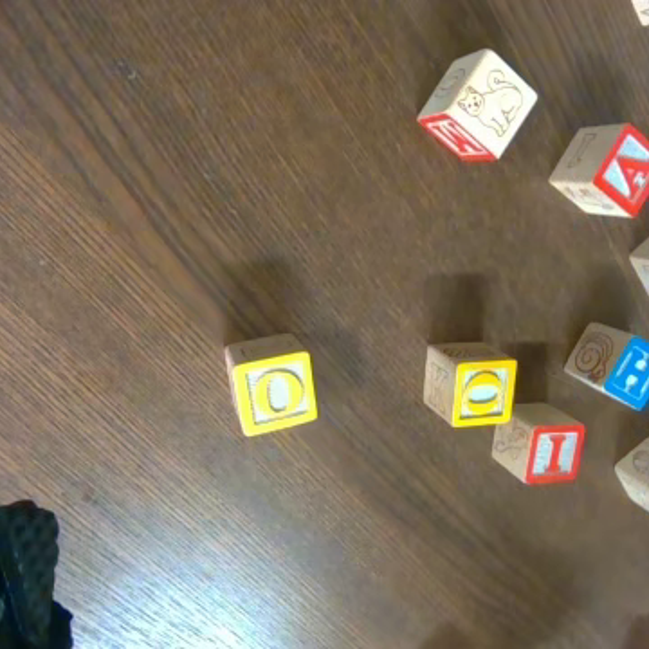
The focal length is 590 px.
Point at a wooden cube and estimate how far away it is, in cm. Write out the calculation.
Position in the image: (480, 101)
Edge pixels: (443, 80), (514, 132)
Span in pixels = sqrt((514 - 443)^2 + (132 - 80)^2) = 88 px
Real span: about 3.6 cm
Distance = focal length * real span / span in pixels = 590 * 3.6 / 88 = 24.1 cm
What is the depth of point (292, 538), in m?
0.28
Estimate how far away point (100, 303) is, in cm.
23.2
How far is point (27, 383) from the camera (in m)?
0.23
